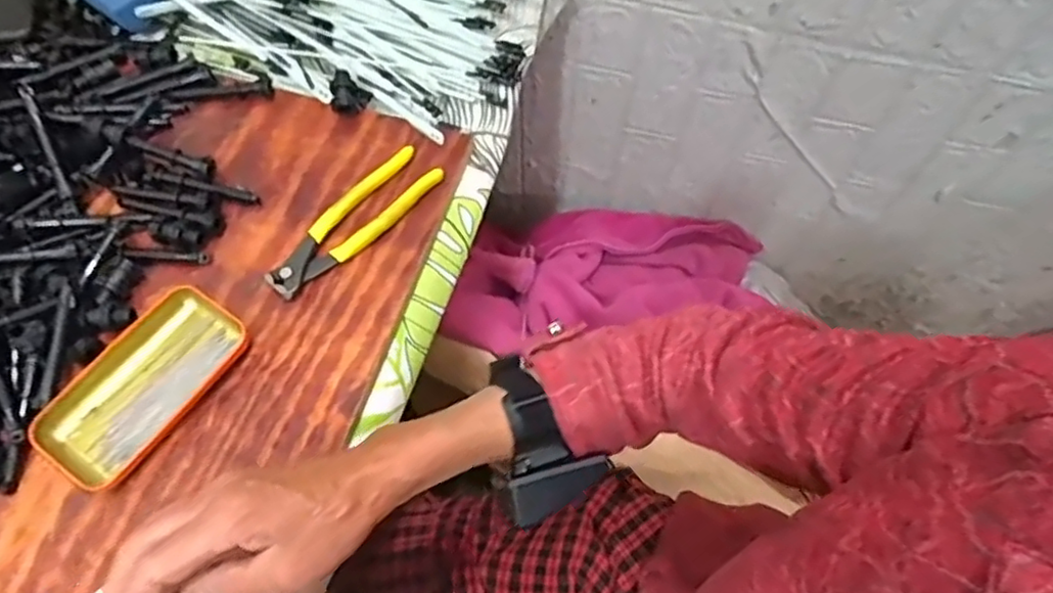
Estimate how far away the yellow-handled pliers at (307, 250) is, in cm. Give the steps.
Edges: (284, 299), (438, 167)
True span across the view ~ 16.5 cm
Apparent span = sqrt((438 - 284)**2 + (299 - 167)**2) = 203 px
Focal length ~ 640 px
Distance from the camera = focal length * true span / apparent span = 640 * 16.5 / 203 = 52.0 cm
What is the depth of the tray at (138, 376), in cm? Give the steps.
Edges: (221, 305), (58, 469)
True span across the view ~ 16.6 cm
Apparent span = sqrt((221 - 58)**2 + (469 - 305)**2) = 231 px
Distance from the camera = focal length * true span / apparent span = 640 * 16.6 / 231 = 46.0 cm
